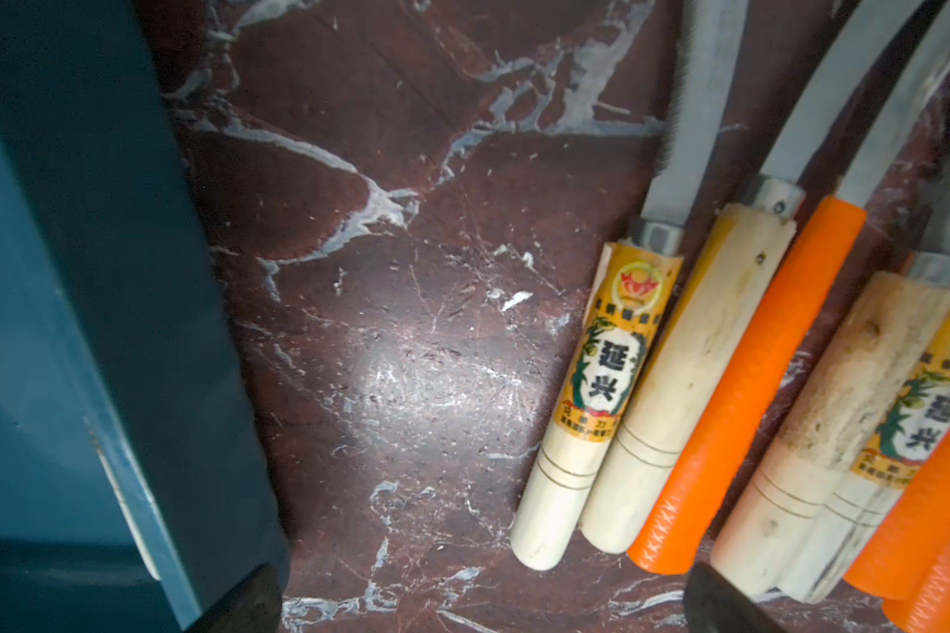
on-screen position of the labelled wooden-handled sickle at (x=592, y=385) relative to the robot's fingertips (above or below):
above
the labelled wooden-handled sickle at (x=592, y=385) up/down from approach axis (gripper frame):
up 1.7cm
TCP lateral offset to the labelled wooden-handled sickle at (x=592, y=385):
right 3.7cm
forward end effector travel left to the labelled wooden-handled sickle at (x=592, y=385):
5.7cm
